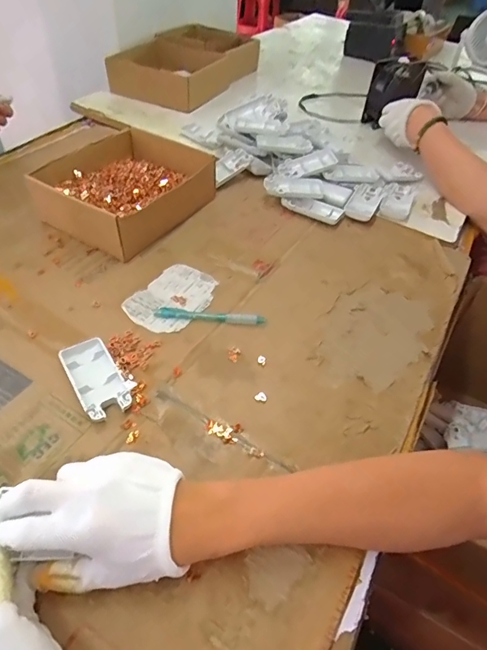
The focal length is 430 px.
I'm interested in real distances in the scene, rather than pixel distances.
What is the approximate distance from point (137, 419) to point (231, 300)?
0.188 metres

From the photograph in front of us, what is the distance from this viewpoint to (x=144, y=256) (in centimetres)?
58.2

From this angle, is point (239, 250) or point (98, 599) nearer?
point (98, 599)

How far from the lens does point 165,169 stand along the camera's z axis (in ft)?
2.241

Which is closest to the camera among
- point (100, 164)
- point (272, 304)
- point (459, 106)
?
point (272, 304)

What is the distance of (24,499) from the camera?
290 millimetres

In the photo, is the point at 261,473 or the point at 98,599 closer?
the point at 98,599

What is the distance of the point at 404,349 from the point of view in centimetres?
50.9

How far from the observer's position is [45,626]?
0.301m

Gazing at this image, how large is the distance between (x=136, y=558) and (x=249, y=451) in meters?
0.143

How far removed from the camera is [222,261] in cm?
58.9

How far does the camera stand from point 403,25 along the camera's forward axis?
1.156 m

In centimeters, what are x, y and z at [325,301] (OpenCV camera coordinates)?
(10.5, -3.0, 54.7)

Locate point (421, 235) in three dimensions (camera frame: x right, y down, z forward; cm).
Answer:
(26.9, -13.6, 65.0)

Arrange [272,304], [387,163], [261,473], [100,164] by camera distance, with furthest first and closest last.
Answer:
[387,163]
[100,164]
[272,304]
[261,473]

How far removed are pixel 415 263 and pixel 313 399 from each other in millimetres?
290

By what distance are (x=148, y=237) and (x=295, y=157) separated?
0.988 feet

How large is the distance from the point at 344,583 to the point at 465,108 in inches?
38.75

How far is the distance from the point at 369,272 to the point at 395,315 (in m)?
0.075

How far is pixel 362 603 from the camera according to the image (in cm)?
33.4

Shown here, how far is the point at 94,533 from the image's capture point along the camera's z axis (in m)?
0.279

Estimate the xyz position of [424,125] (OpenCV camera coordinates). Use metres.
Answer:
(0.297, -0.328, 0.705)
